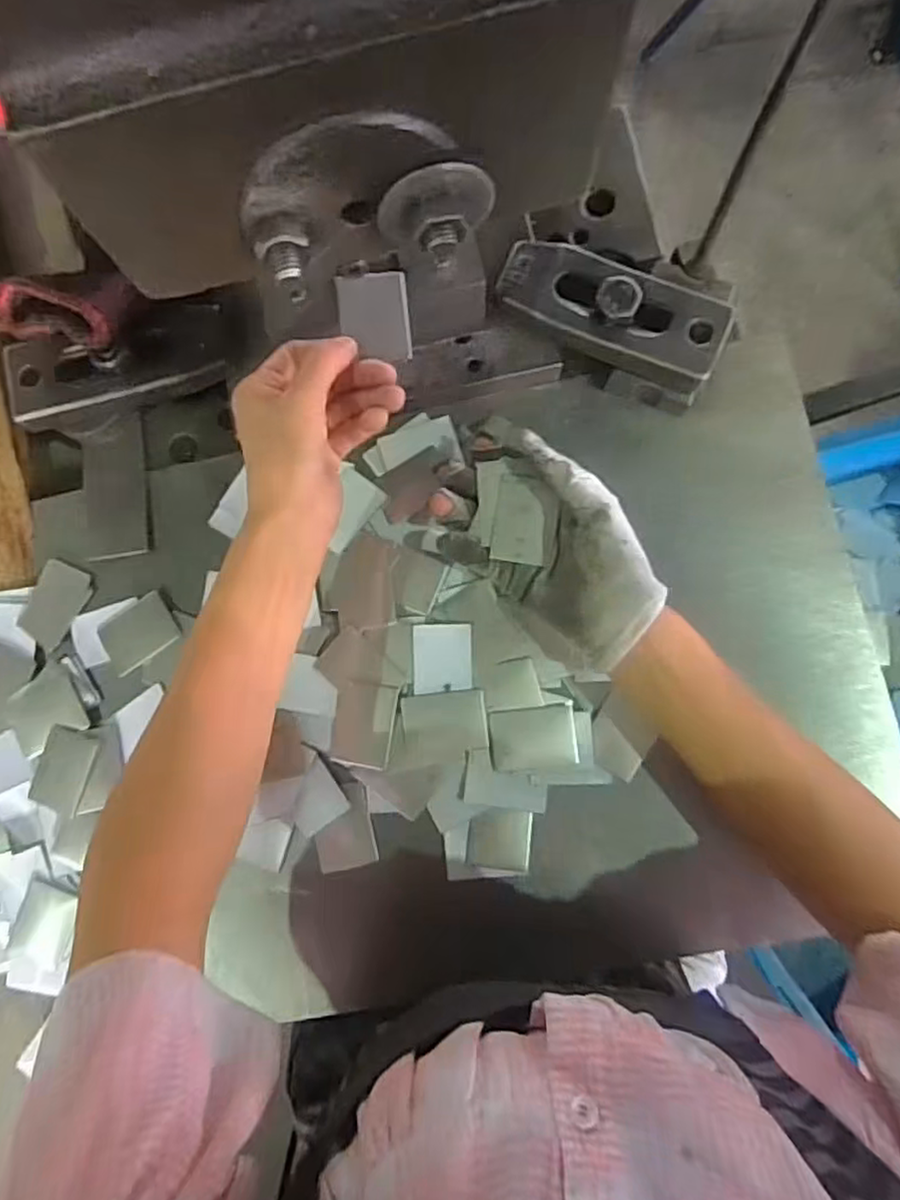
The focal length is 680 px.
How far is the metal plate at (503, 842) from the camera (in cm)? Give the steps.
Endpoints: (467, 842), (531, 842)
Physical size ≈ 3.7 cm
Size in the image = 531 - 467 = 64 px
Distance = focal length × physical size / size in the image = 680 × 3.7 / 64 = 39.3 cm
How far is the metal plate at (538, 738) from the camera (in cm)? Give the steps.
Endpoints: (489, 739), (577, 739)
Physical size ≈ 5.1 cm
Size in the image = 577 - 489 = 88 px
Distance = focal length × physical size / size in the image = 680 × 5.1 / 88 = 39.4 cm
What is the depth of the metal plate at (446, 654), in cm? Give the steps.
Endpoints: (441, 623), (441, 693)
Physical size ≈ 4.1 cm
Size in the image = 693 - 623 = 70 px
Distance = focal length × physical size / size in the image = 680 × 4.1 / 70 = 39.8 cm
